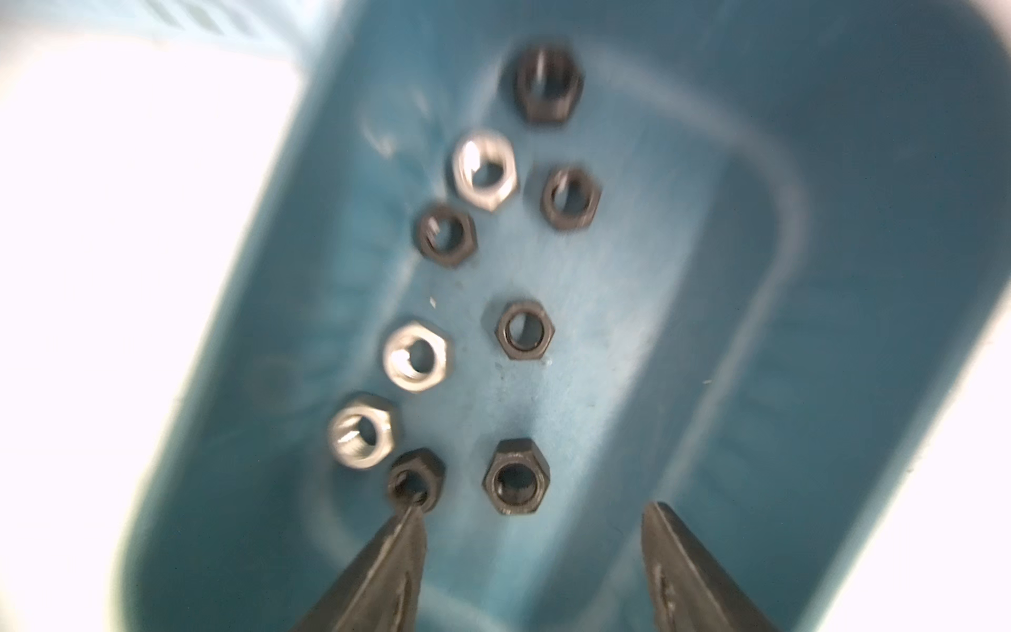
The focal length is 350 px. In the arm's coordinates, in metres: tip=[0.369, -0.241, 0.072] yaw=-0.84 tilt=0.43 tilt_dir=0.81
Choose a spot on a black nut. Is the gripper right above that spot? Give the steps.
Black nut: at (517, 479)
Where the gripper would land: (522, 449)
Gap right in the image ≈ -0.002 m
Gap up in the image ≈ -0.013 m
Image right, in the arm's axes = (cos(yaw), sin(yaw)) = (cos(-0.84), sin(-0.84)) = (0.667, -0.745)
Image up, in the arm's axes = (-sin(yaw), cos(yaw)) = (0.745, 0.667)
Move = gap right · image right + gap up · image up = -0.002 · (0.667, -0.745) + (-0.013) · (0.745, 0.667) = (-0.011, -0.007) m
New position = tip + move = (0.369, -0.241) + (-0.011, -0.007) = (0.358, -0.248) m
Length of the move = √((-0.011)² + (-0.007)²) = 0.013 m
Lined up (within 0.02 m)? 0.013 < 0.02, so yes
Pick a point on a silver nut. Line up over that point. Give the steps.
Silver nut: at (486, 148)
Where the gripper would land: (522, 449)
Gap right in the image ≈ -0.014 m
Gap up in the image ≈ 0.109 m
Image right, in the arm's axes = (cos(yaw), sin(yaw)) = (cos(-0.84), sin(-0.84)) = (0.667, -0.745)
Image up, in the arm's axes = (-sin(yaw), cos(yaw)) = (0.745, 0.667)
Move = gap right · image right + gap up · image up = -0.014 · (0.667, -0.745) + 0.109 · (0.745, 0.667) = (0.072, 0.083) m
New position = tip + move = (0.369, -0.241) + (0.072, 0.083) = (0.441, -0.158) m
Length of the move = √(0.072² + 0.083²) = 0.110 m
Lined up before the move (within 0.02 m)? 0.110 ≥ 0.02, so no
